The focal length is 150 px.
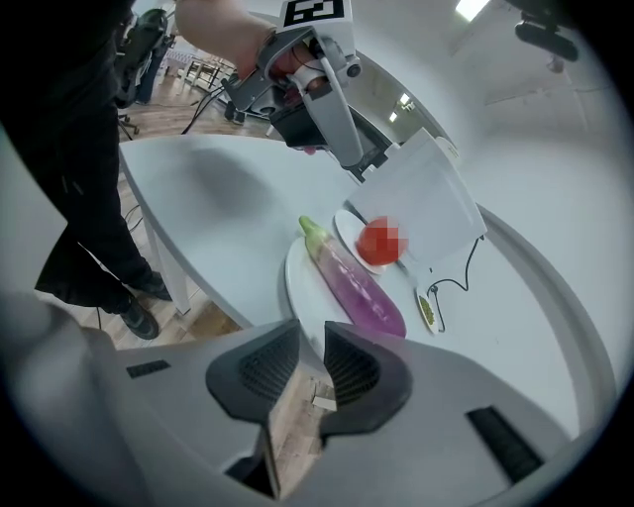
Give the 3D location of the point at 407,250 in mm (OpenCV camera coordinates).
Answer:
(244, 1, 361)

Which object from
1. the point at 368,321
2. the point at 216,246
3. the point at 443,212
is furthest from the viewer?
the point at 443,212

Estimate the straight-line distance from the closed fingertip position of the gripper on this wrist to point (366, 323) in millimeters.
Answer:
76

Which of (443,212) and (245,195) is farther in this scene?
(443,212)

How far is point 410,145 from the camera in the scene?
9.66 inches

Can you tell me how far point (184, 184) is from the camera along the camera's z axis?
116 mm

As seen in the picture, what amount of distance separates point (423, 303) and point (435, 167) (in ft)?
1.18

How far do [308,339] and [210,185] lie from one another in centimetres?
18.3

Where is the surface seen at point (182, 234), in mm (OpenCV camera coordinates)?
(-105, -12, 96)

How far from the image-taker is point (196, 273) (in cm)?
9.2

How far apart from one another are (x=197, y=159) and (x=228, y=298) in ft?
0.57

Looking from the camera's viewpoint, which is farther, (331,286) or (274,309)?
(331,286)

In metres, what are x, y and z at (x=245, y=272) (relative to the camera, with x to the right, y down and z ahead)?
(-0.059, 0.019, 0.118)

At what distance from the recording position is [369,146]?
61.3 cm

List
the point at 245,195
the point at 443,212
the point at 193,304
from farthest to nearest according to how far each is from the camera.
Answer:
the point at 193,304
the point at 443,212
the point at 245,195

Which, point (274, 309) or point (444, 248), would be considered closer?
point (274, 309)

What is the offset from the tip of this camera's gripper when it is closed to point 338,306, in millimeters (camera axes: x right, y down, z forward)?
(32, 9, 49)

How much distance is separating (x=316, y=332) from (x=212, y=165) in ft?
0.74

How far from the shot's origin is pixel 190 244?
97 mm

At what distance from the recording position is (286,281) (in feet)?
0.44

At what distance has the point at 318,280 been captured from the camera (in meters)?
0.16

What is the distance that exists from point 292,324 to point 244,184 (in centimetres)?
17.4

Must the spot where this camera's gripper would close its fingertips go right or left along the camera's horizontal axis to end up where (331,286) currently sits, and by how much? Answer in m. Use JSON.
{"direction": "right", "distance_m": 0.024}

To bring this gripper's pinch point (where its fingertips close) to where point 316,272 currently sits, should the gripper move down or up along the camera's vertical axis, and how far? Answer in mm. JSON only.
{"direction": "up", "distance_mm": 27}

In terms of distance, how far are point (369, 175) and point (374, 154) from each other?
440mm

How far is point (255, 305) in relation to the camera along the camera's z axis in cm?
10.8

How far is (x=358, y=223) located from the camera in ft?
1.11
